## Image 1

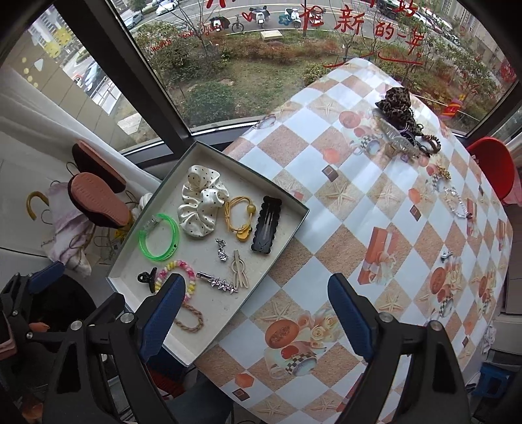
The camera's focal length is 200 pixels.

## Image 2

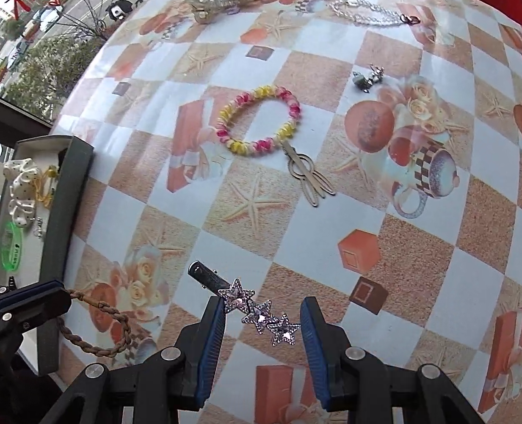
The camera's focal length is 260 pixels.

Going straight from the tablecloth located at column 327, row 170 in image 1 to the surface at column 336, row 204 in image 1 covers 6.0 cm.
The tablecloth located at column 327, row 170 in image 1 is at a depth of 30.3 cm.
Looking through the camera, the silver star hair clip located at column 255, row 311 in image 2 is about 13.4 cm away.
